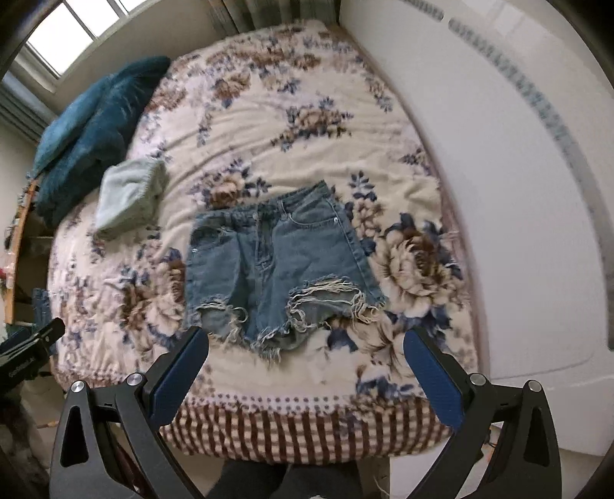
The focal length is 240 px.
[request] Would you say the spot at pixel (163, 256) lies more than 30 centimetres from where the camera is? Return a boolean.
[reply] True
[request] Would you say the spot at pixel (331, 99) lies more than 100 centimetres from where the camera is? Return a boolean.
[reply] False
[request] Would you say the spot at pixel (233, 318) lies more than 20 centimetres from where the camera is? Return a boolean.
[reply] True
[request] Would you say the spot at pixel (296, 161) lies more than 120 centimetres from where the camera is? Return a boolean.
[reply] False
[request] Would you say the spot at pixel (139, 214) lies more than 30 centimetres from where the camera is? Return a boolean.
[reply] True
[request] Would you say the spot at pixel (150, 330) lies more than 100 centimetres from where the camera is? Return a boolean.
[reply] False
